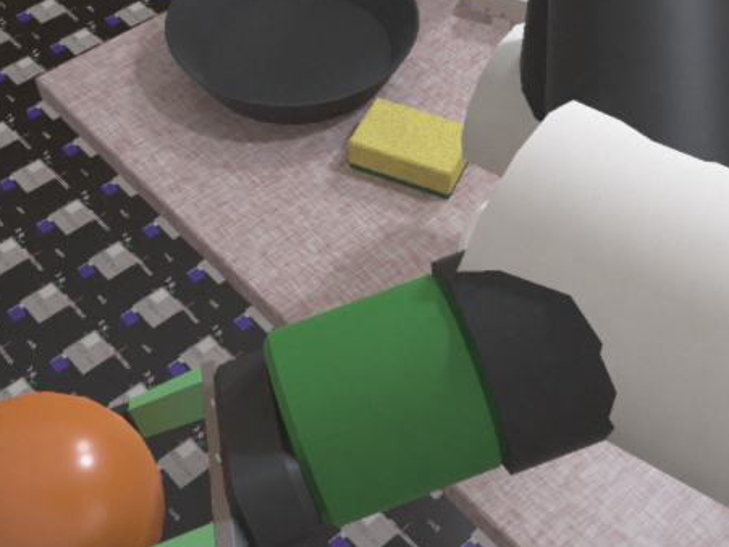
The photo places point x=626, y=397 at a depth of 30.5 centimeters.
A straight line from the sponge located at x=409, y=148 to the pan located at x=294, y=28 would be 22.6 centimeters long.
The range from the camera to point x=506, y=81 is 62.8 centimeters.
